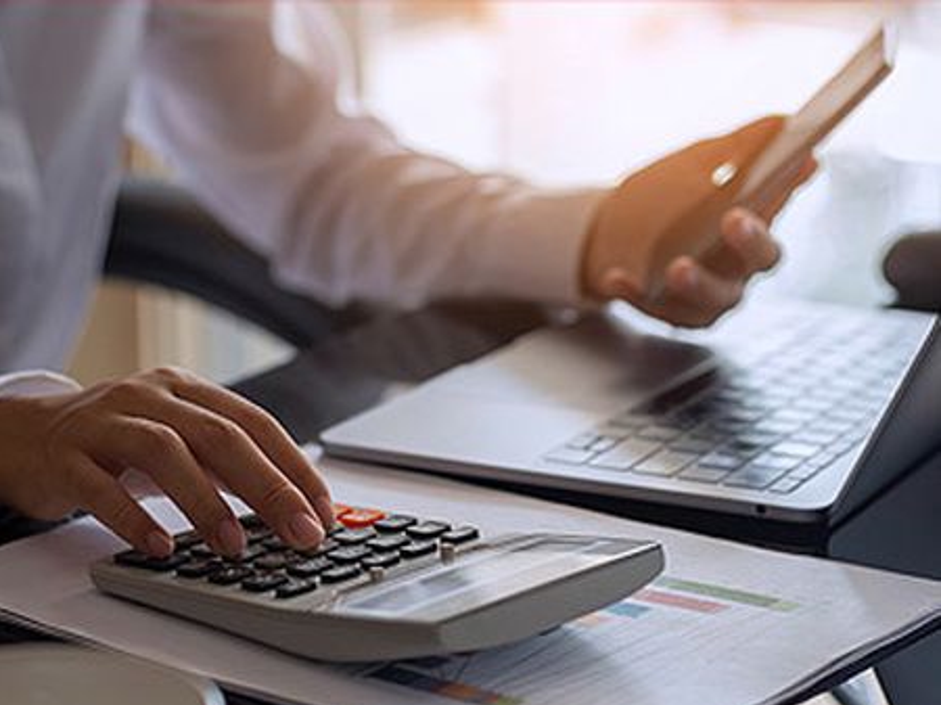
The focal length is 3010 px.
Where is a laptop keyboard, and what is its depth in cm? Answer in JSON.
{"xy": [758, 415], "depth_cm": 135.2}
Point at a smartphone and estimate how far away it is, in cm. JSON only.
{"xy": [768, 162], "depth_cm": 146.6}
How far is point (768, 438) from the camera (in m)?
1.315
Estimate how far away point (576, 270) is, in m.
1.584
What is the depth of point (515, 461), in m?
1.297
